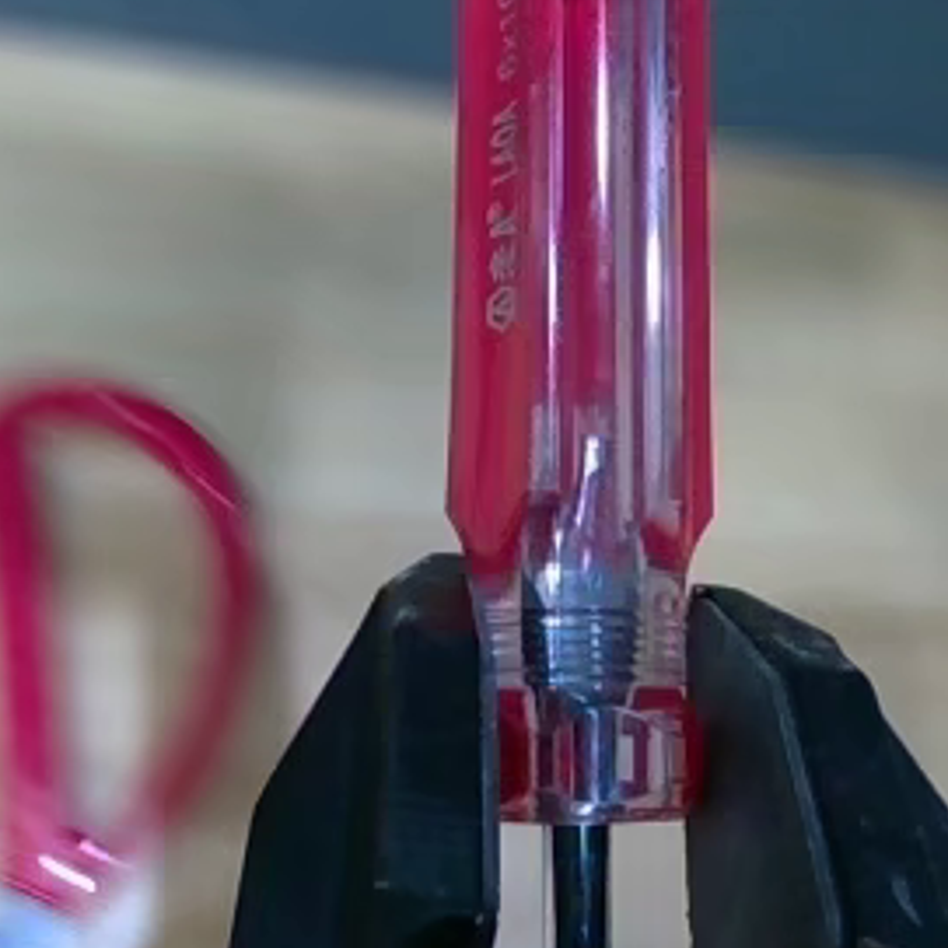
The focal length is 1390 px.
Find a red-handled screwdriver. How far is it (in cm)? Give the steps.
Position in the image: (578, 271)
Opposite edges: (449, 435), (711, 435)
Apparent size = 711 − 449 = 262 px
Physical size ≈ 2.3 cm
Distance from the camera = focal length × physical size ÷ apparent size = 1390 × 2.3 ÷ 262 = 12.2 cm
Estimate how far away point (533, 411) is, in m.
0.119
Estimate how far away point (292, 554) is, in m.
0.227
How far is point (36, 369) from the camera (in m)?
0.232
